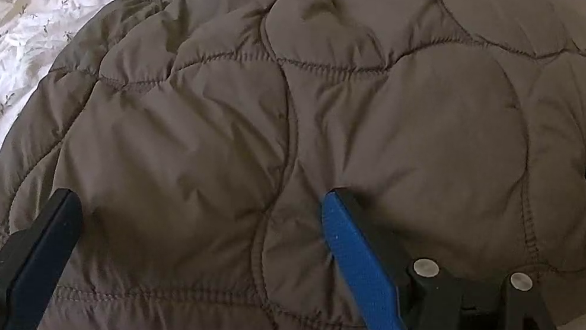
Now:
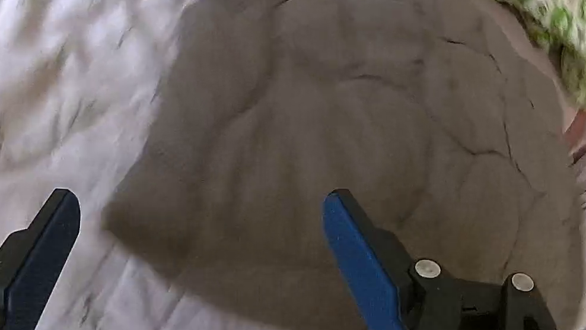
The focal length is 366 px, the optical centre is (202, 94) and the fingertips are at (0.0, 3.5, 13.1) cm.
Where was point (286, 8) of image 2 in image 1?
[118, 44]
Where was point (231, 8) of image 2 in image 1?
[53, 77]
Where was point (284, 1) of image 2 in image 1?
[120, 39]
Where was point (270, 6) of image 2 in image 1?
[101, 52]
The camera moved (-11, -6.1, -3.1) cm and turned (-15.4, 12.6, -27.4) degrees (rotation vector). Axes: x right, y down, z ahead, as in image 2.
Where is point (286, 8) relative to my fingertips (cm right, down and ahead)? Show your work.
In image 1: (118, 44)
Lens distortion: small
With the camera's turn undone = (118, 44) rotated by (15.4, -12.6, 27.4) degrees = (83, -129)
Shift in x = 83 - 286 = -203 px
Pixels from centre = 83 - 202 = -119 px
Depth = (focal length * move right - pixels from centre * move ahead) / shift = (366 * (-11) - (-119) * (-3.1)) / (-203) = (-4026 - 368.9) / (-203) = -4394.9 / (-203) = 21.6 cm
Right of the camera ~ 5.2 cm
Down from the camera ~ -5.3 cm
From the fingertips = (right, down, depth) - fingertips = (5.2, -5.3, 21.6) - (0.0, 3.5, 13.1) = (5.2, -8.8, 8.5) cm
Would closing now pinch that exact spot? no
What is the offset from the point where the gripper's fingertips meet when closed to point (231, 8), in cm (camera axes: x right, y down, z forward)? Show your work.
In image 1: (53, 77)
Lens distortion: small
With the camera's turn undone = (53, 77) rotated by (15.4, -12.6, 27.4) degrees = (-9, -136)
Shift in x = -9 - 231 = -240 px
Pixels from centre = -9 - 202 = -211 px
Depth = (focal length * move right - pixels from centre * move ahead) / shift = (366 * (-11) - (-211) * (-3.1)) / (-240) = (-4026 - 654.1) / (-240) = -4680.1 / (-240) = 19.5 cm
Right of the camera = (x - centre x) * depth / focal length = (231 - 202) * 19.5 / 366 = 1.5 cm
Down from the camera = (y - centre y) * depth / focal length = (8 - 94) * 19.5 / 366 = -4.6 cm
From the fingertips = (right, down, depth) - fingertips = (1.5, -4.6, 19.5) - (0.0, 3.5, 13.1) = (1.5, -8.1, 6.4) cm
Would closing now pinch that exact spot? no
